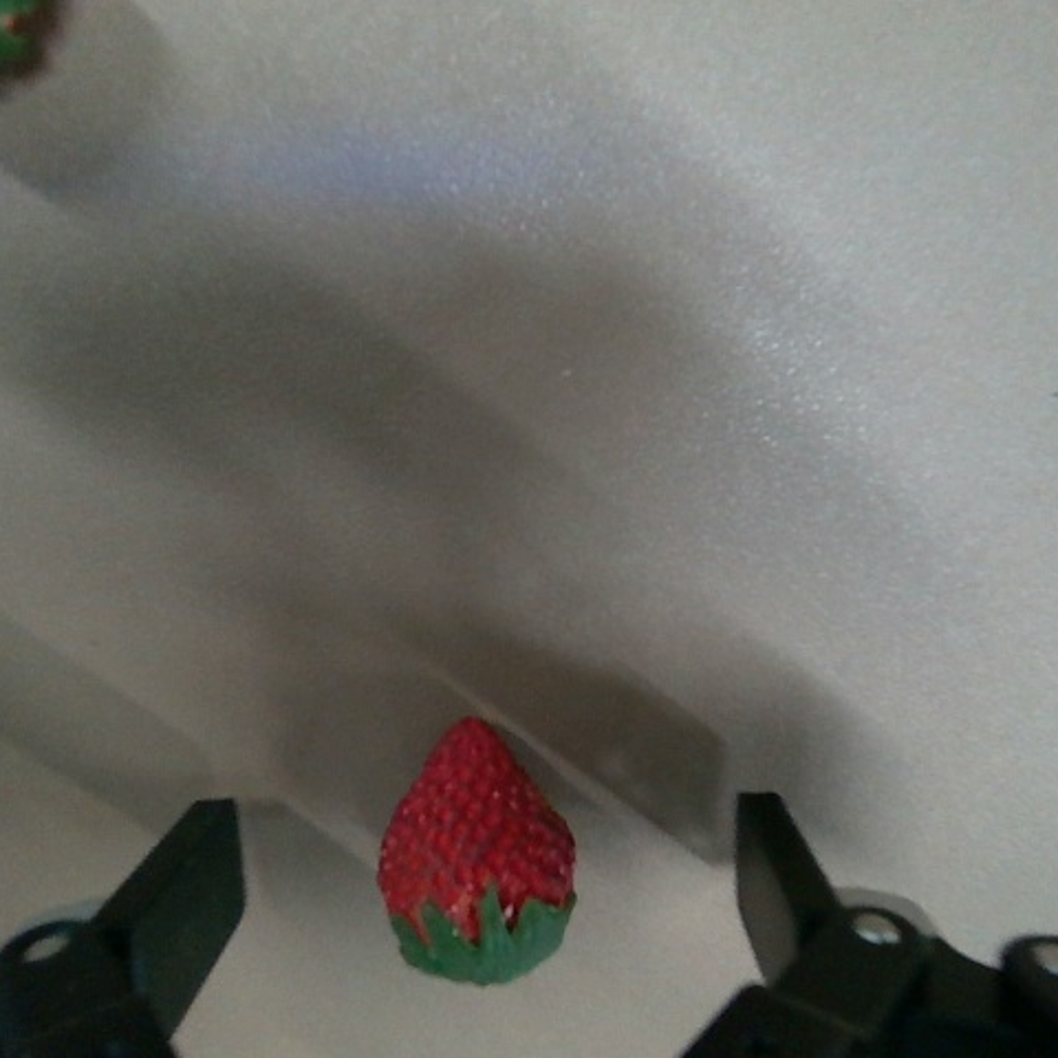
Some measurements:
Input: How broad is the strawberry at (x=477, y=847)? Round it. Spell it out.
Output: Three centimetres
